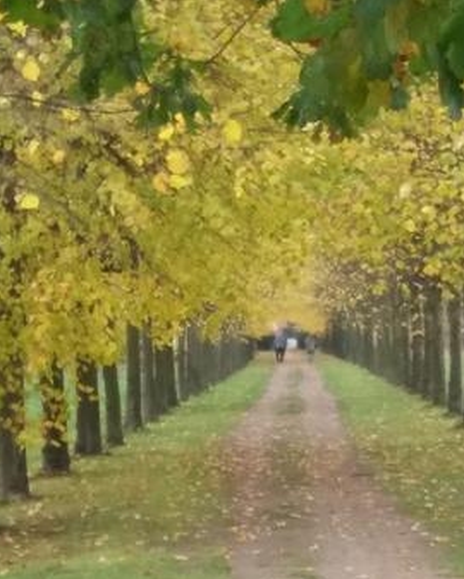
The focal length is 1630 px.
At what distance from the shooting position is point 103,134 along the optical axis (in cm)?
1474

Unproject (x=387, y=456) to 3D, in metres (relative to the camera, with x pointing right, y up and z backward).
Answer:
(2.73, -2.92, -28.57)

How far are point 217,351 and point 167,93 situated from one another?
61.7m

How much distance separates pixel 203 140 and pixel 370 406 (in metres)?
32.6

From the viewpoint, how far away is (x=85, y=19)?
4541 mm

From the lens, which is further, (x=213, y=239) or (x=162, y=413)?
(x=162, y=413)

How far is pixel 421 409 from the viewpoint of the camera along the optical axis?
41.4m

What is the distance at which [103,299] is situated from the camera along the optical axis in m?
16.8

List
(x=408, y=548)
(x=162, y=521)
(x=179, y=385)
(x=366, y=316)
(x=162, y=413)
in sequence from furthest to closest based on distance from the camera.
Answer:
(x=366, y=316), (x=179, y=385), (x=162, y=413), (x=162, y=521), (x=408, y=548)

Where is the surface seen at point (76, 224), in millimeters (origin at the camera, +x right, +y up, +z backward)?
(-1488, 626, -15612)

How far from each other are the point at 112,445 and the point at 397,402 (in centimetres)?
1532

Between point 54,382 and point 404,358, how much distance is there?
1339 inches

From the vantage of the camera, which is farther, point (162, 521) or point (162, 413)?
point (162, 413)

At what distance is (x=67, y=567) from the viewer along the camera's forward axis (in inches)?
625

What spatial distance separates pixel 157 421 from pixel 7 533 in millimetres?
22866

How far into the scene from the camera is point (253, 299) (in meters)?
34.0

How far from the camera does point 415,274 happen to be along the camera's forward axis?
111 ft

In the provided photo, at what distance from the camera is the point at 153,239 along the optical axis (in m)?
17.0

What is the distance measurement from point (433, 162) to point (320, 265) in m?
44.1

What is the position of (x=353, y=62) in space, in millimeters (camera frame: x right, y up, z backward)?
(261, 488, -3490)

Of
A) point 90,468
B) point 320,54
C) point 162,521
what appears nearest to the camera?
point 320,54

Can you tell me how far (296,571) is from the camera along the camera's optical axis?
14.8m

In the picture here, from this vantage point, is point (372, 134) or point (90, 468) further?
point (90, 468)
